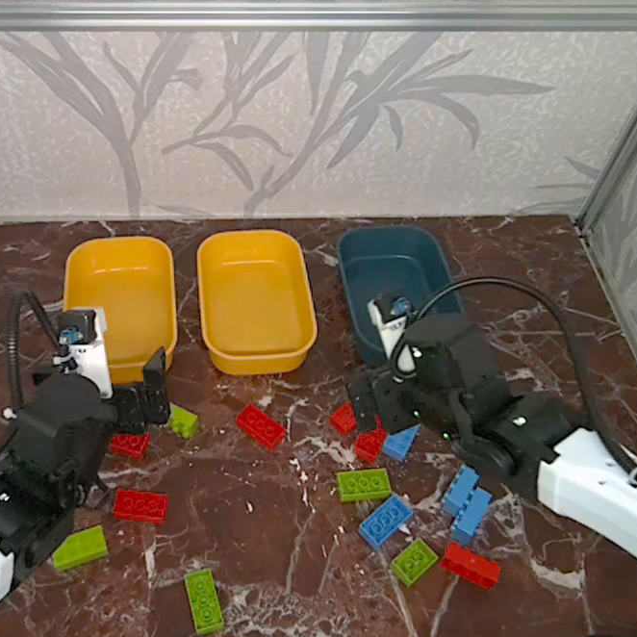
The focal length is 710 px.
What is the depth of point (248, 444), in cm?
96.4
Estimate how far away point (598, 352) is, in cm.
107.0
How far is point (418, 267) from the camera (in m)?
1.156
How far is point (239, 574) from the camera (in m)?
0.860
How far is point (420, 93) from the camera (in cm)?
108.4
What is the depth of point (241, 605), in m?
0.832
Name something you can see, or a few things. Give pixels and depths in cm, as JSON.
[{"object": "blue lego", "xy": [386, 520], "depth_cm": 88.3}, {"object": "long green lego", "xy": [205, 599], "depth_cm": 81.8}, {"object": "green lego", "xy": [354, 487], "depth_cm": 90.9}, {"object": "green lego", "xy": [418, 560], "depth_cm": 85.1}]
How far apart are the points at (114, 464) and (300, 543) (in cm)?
26.4
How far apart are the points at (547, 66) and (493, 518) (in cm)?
65.4
